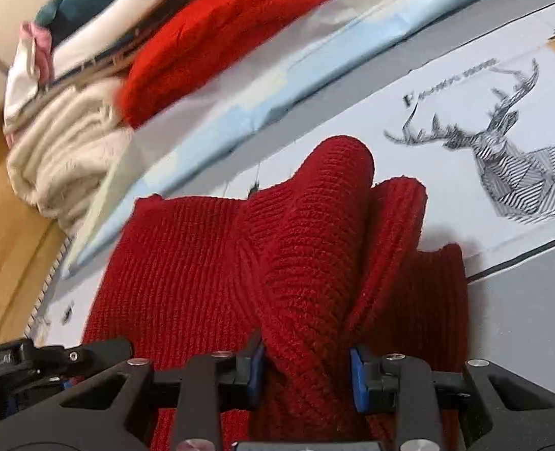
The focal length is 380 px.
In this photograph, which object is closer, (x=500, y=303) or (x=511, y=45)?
(x=500, y=303)

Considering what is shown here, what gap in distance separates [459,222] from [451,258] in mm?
60

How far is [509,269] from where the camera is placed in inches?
8.43

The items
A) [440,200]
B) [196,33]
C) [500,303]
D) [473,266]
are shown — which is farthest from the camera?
[196,33]

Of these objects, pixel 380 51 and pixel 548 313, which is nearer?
pixel 548 313

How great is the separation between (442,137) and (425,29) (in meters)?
0.28

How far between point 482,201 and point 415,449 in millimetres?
254

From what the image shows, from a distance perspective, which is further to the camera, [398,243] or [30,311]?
[30,311]

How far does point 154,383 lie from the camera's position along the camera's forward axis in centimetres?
8.6

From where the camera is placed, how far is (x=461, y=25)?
0.44 metres

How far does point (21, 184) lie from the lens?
113.2 centimetres

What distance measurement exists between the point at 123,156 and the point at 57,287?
20.09 inches

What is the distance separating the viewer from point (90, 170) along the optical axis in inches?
37.68

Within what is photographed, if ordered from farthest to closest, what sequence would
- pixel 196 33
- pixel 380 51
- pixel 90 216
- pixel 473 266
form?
pixel 90 216 > pixel 196 33 > pixel 380 51 > pixel 473 266

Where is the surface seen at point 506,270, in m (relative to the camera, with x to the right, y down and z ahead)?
(0.149, 0.028, 0.215)

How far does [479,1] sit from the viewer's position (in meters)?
0.45

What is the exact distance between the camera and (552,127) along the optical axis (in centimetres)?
24.9

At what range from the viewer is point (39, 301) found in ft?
3.63

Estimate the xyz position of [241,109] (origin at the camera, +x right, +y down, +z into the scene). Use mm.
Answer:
(-74, -231, 731)

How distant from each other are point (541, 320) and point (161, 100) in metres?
0.84

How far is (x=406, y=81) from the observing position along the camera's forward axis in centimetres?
44.0

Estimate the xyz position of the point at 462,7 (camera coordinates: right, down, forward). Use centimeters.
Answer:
(27.4, -34.1, 46.6)

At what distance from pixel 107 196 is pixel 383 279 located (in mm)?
903
